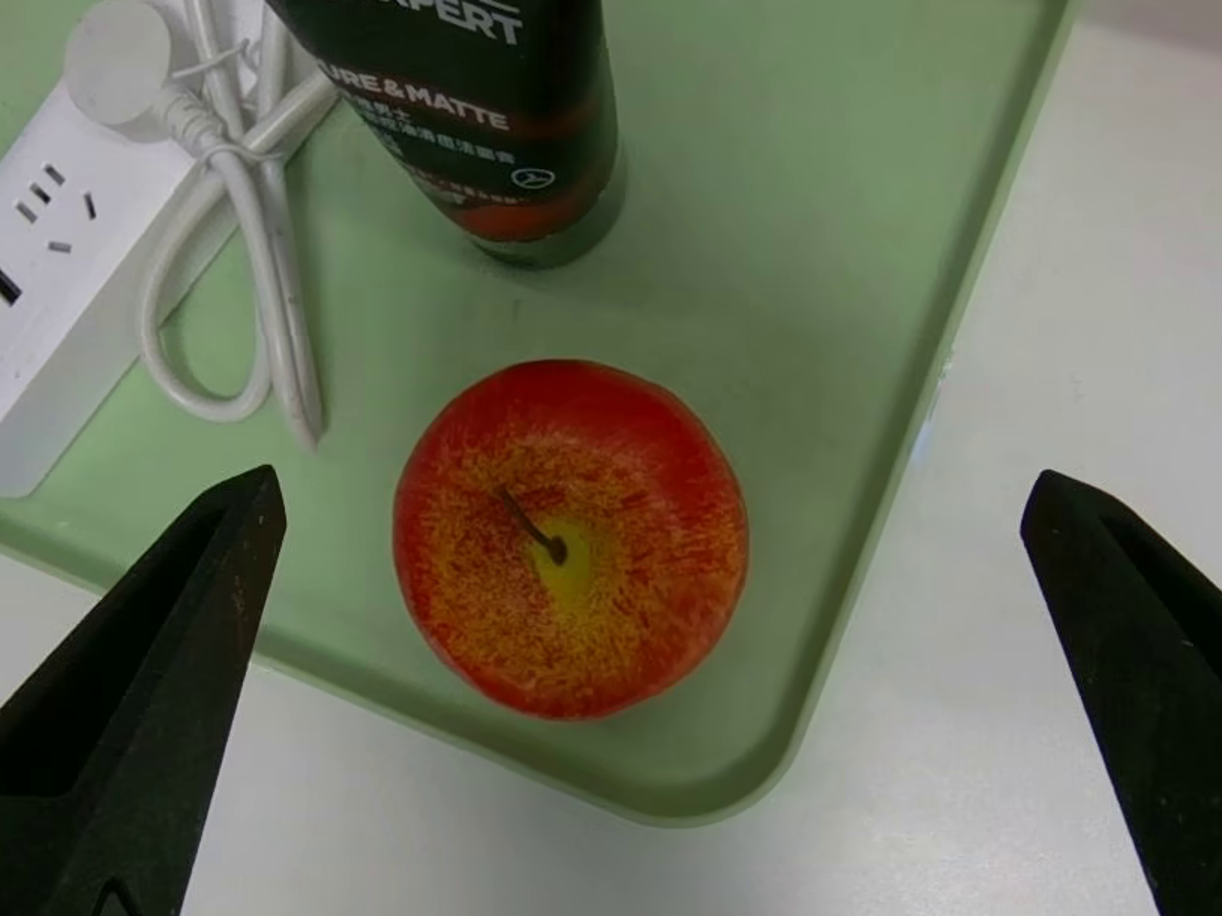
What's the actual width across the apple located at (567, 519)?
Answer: 0.072 m
